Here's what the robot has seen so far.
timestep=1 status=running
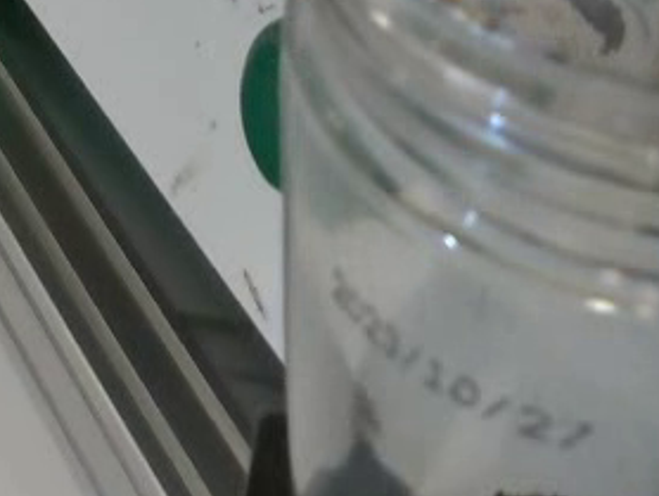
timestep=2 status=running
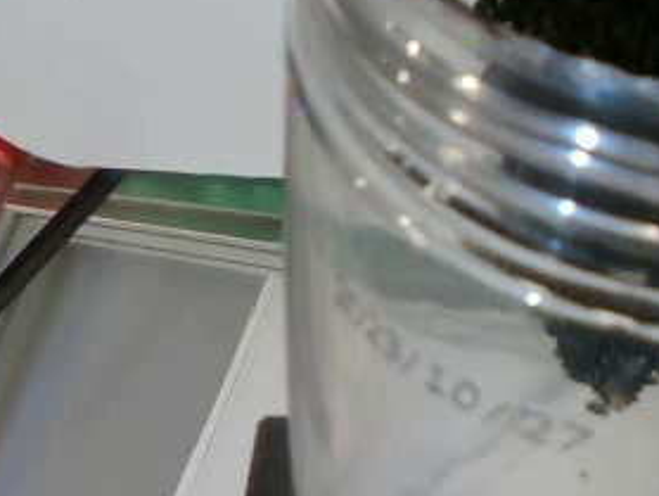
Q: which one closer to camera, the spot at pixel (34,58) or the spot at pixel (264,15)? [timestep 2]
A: the spot at pixel (264,15)
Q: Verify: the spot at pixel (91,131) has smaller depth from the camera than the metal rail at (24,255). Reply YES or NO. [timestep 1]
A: NO
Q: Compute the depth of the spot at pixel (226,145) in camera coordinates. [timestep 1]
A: 48.3 centimeters
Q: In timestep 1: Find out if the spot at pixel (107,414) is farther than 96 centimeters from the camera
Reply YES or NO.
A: NO
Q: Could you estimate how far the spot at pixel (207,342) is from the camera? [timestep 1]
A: 65.6 centimeters
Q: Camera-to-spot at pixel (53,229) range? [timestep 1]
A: 66.6 centimeters
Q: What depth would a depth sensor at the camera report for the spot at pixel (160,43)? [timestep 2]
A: 54.4 centimeters
